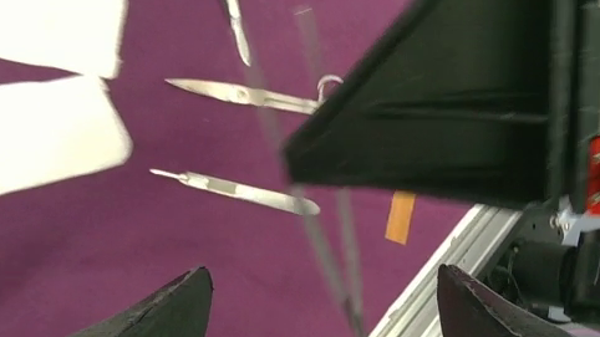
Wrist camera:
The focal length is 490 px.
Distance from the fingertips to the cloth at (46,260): 17 centimetres.
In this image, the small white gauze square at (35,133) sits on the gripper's left.
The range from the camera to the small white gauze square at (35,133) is 24 centimetres.
